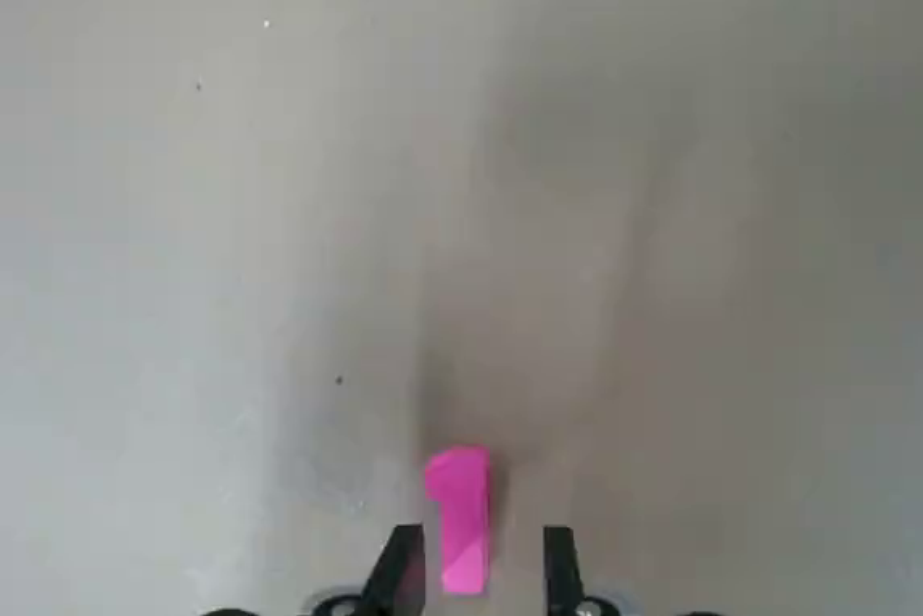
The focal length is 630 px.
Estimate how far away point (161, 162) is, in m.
0.169
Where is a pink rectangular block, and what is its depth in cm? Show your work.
Position in the image: (459, 471)
Edge pixels: (457, 449), (457, 594)
Size in pixels = 594 - 449 = 145 px
Physical size ≈ 3.9 cm
Distance = focal length * physical size / size in pixels = 630 * 3.9 / 145 = 16.9 cm
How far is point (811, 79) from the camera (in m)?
0.153
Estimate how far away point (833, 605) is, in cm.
17.3
